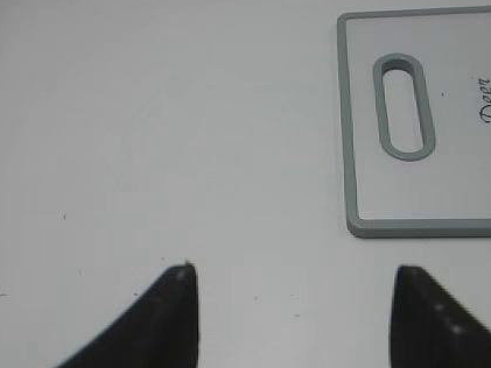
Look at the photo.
Set the gripper width for the handle at pixel (395,62): how wide is it?
[A] 1.5 inches
[B] 0.7 inches
[C] 0.3 inches
[D] 0.2 inches
[A]
